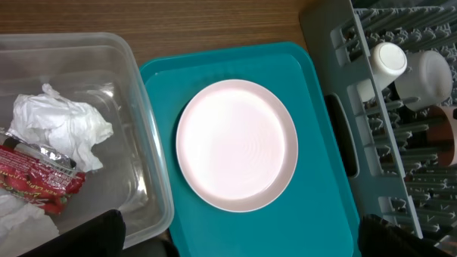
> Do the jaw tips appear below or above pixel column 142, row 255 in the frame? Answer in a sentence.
In the frame, the jaw tips are above pixel column 142, row 255.
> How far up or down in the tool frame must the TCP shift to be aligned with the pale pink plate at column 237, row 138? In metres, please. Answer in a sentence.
In the end effector's frame, the vertical correction needed to align with the pale pink plate at column 237, row 138 is 0.089 m down.
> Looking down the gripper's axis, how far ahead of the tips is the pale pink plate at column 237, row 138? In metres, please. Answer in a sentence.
In the pointing direction, the distance still to close between the jaws and the pale pink plate at column 237, row 138 is 0.253 m.
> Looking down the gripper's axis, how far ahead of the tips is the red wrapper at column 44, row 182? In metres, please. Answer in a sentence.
In the pointing direction, the distance still to close between the jaws and the red wrapper at column 44, row 182 is 0.117 m.
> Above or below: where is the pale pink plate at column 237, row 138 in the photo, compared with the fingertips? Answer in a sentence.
The pale pink plate at column 237, row 138 appears above the fingertips in the photo.
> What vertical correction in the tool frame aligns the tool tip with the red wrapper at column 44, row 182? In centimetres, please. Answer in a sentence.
The gripper's vertical error to the red wrapper at column 44, row 182, expressed in its own frame, is 6.9 cm down.
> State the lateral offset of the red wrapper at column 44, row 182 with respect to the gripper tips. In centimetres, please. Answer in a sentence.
Measured left/right from the fingertips, the red wrapper at column 44, row 182 sits 18.9 cm left.
